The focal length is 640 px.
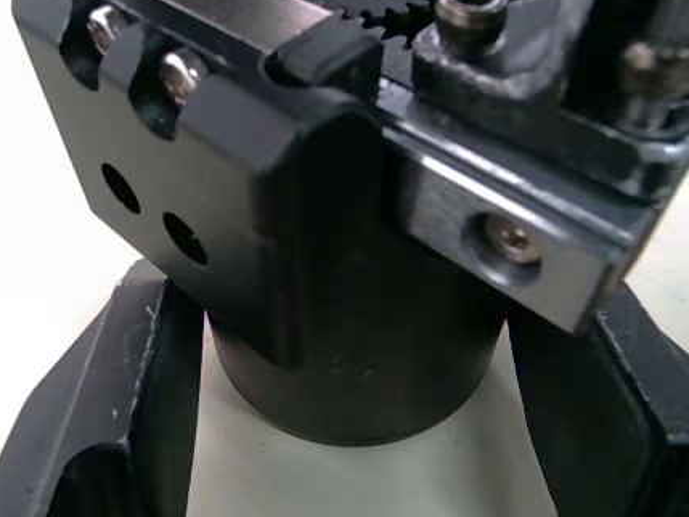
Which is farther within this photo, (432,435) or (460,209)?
(432,435)

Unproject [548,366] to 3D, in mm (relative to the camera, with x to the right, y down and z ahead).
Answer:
(24, 13, 77)

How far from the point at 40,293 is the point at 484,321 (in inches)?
2.95

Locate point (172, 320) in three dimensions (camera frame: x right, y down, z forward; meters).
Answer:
(-0.019, 0.007, 0.071)

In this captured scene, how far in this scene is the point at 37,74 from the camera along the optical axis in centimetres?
6.1

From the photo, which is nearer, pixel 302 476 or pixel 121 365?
pixel 121 365

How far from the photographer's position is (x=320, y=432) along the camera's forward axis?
9.0 centimetres

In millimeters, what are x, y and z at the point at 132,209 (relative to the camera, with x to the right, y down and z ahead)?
(-22, -5, 63)

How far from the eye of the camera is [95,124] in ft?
0.20

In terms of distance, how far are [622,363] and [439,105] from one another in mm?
33

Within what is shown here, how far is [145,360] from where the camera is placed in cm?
6.4

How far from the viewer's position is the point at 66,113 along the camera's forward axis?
6.2 centimetres

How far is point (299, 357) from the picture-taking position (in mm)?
63

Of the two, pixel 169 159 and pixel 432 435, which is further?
pixel 432 435

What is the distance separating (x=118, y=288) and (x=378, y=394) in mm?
33

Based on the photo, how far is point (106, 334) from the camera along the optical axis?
0.07 metres

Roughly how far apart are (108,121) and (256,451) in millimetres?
56

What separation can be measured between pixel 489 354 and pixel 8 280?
82 mm

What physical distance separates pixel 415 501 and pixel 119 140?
0.06 m

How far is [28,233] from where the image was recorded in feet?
0.38

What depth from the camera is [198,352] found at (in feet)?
0.26
